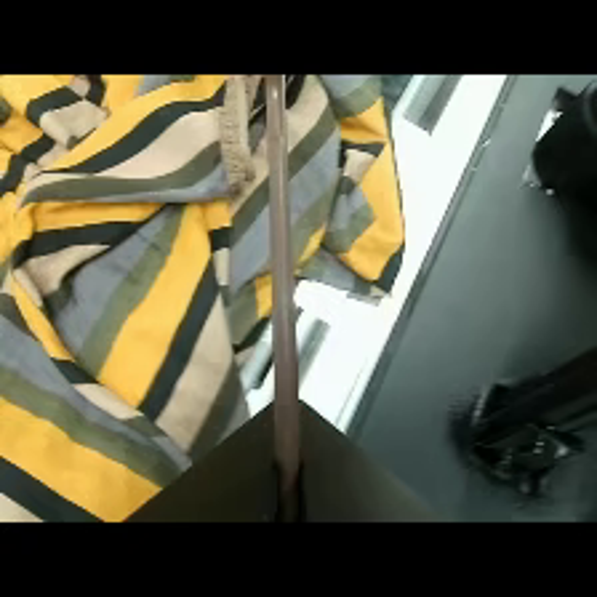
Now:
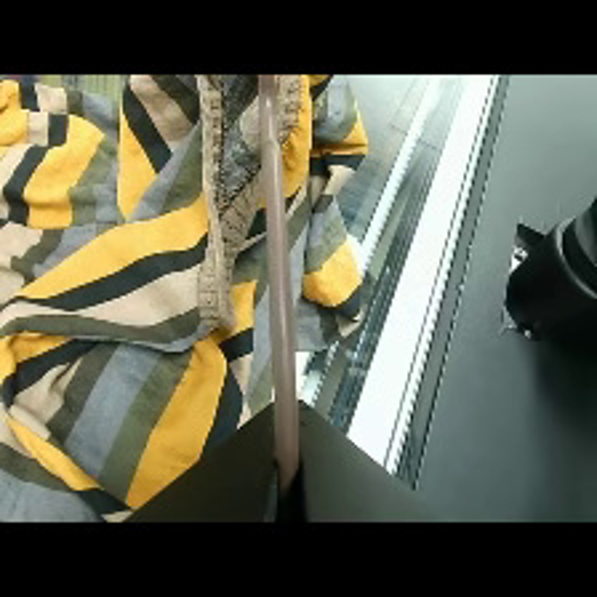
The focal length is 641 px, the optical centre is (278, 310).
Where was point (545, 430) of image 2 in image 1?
[547, 278]
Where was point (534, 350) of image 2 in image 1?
[552, 207]
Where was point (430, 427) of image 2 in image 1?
[434, 266]
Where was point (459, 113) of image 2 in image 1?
out of view
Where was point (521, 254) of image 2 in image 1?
[554, 116]
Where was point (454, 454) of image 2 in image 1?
[453, 290]
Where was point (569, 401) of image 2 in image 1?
[578, 255]
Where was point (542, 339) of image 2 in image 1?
[562, 197]
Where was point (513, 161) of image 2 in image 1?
out of view
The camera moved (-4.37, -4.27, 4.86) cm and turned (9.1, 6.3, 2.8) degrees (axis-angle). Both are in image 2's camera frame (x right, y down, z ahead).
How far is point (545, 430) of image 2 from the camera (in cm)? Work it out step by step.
In image 1: (547, 278)
Lens distortion: small
Corrected for the turn = (547, 278) rotated by (-9.1, -6.3, -2.8) degrees = (469, 368)
Disparity in x = 469 − 545 = -76 px
Pixels from centre = 469 − 278 = 191 px
Depth = (focal length × move right − pixels from centre × move ahead) ÷ disparity = (641 × (-4.37) − 191 × 4.86) ÷ (-76) = (-2801.17 − 928.26) ÷ (-76) = -3729.43 ÷ (-76) = 49.1 cm
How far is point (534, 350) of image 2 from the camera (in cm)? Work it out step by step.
In image 1: (552, 207)
Lens distortion: small
Corrected for the turn = (552, 207) rotated by (-9.1, -6.3, -2.8) degrees = (466, 301)
Disparity in x = 466 − 534 = -68 px
Pixels from centre = 466 − 278 = 188 px
Depth = (focal length × move right − pixels from centre × move ahead) ÷ disparity = (641 × (-4.37) − 188 × 4.86) ÷ (-68) = (-2801.17 − 913.68) ÷ (-68) = -3714.85 ÷ (-68) = 54.6 cm
